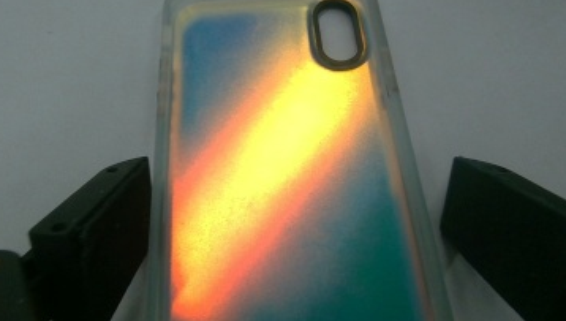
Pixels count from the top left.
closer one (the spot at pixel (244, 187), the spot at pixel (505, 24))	the spot at pixel (244, 187)
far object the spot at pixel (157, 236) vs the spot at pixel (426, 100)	the spot at pixel (426, 100)
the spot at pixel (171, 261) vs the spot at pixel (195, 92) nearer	the spot at pixel (171, 261)
